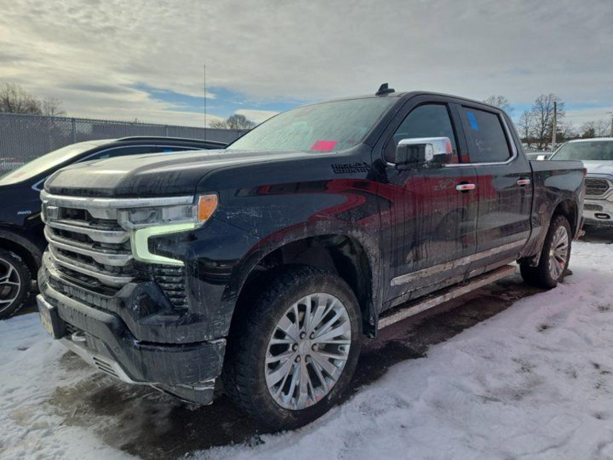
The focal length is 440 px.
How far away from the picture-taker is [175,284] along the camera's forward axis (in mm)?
2000

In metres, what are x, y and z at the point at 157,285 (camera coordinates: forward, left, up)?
(2.02, 0.69, -0.26)

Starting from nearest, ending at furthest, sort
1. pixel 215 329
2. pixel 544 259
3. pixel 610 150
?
pixel 215 329
pixel 544 259
pixel 610 150

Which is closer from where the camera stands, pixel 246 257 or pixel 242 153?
pixel 246 257

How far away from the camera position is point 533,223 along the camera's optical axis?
4484 mm

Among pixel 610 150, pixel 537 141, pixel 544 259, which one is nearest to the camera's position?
pixel 544 259

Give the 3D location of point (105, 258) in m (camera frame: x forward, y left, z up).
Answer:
(2.12, 0.98, -0.14)

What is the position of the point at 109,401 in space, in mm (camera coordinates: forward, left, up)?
(2809, 1265, -1105)

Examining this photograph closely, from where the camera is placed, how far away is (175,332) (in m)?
1.99

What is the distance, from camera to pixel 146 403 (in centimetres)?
279

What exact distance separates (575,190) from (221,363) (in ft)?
16.1

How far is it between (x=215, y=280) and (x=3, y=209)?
3164 millimetres

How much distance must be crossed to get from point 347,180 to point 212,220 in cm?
90

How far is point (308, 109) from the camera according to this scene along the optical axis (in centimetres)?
380

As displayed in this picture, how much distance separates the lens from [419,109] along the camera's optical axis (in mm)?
3314

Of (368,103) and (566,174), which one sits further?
(566,174)

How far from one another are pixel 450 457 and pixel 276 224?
1487 mm

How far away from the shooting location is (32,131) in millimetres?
12602

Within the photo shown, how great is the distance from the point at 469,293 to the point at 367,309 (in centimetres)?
268

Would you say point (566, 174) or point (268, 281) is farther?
point (566, 174)

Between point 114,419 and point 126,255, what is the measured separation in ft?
3.92

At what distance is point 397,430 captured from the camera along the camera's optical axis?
96.4 inches

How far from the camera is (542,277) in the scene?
16.5ft
